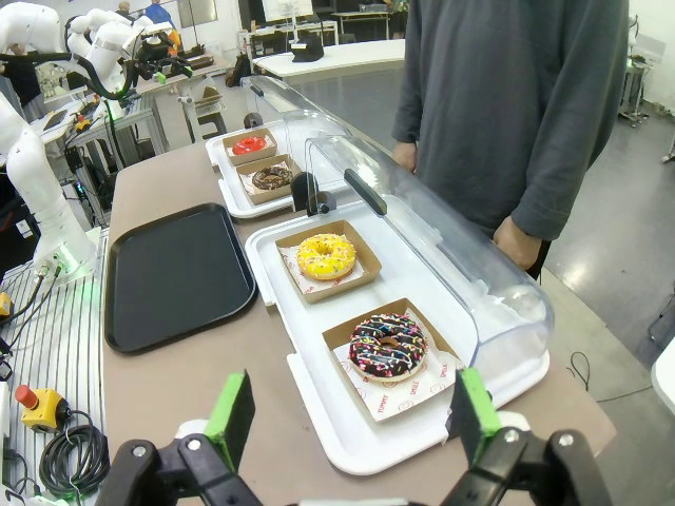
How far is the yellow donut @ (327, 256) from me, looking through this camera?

581 millimetres

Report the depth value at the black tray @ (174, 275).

632 millimetres

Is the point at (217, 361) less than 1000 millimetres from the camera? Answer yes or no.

Yes

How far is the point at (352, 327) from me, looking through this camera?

487 millimetres

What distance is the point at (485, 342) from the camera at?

293 millimetres

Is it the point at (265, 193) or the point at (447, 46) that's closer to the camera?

The point at (447, 46)

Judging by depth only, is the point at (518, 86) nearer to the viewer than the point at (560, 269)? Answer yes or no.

Yes

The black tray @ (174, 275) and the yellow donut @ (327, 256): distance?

280 millimetres

